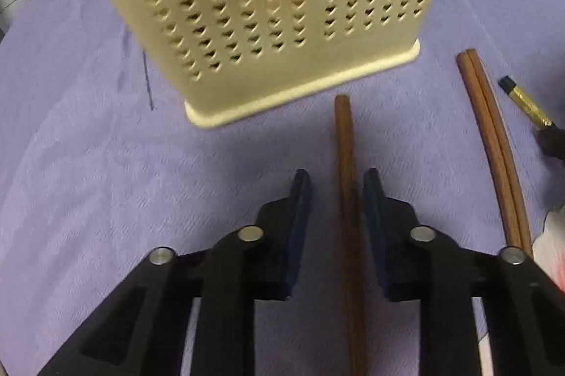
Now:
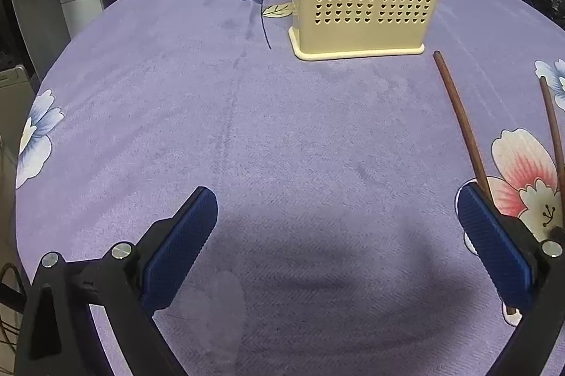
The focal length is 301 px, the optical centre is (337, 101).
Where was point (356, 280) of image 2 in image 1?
out of view
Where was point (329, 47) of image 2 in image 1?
[238, 99]
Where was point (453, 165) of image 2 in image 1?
hidden
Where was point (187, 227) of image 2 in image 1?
on the gripper
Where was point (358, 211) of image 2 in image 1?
out of view
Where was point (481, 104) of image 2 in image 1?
[519, 164]
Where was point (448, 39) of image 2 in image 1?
[456, 13]
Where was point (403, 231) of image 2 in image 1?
out of view
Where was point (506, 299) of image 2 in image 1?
on the gripper
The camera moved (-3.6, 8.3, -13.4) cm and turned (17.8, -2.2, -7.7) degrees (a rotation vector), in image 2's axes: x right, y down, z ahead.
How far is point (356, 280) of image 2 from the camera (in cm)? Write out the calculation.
Same point in image 1: out of view, so can't triangulate
Depth by eye ≈ 13.4 cm
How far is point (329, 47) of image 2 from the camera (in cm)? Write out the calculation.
Same point in image 1: (238, 99)
Lens distortion: small
With the camera's turn undone = (238, 99) rotated by (-17.8, 2.2, 7.7) degrees = (242, 181)
Shift in y = 181 - 47 = 134 px
Pixels from centre = 181 - 101 = 80 px
Depth = (focal length × move down - pixels from centre × move ahead) / shift = (301 × 8.3 - 80 × (-13.4)) / 134 = (2498.3 - (-1072)) / 134 = 3570.3 / 134 = 26.6 cm
